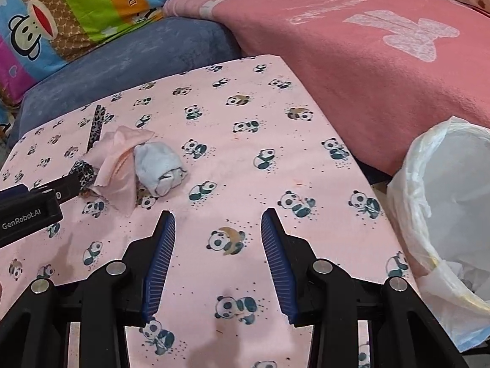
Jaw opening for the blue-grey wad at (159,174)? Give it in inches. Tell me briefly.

Around 2.0 inches, I'd say.

